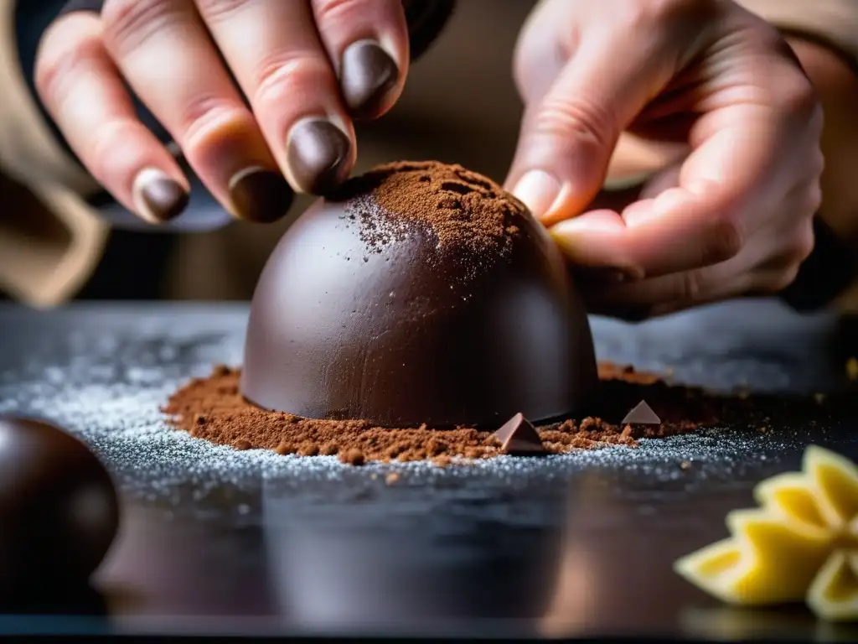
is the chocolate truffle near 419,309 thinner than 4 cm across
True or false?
false
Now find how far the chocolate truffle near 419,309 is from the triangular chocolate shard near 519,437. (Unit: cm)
3.4 cm
